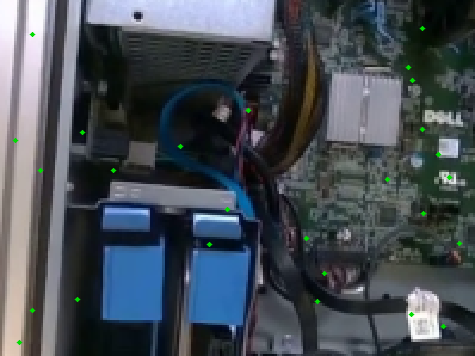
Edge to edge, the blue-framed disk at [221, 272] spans 0.8 inches.
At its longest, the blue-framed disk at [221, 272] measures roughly 1.5 inches.
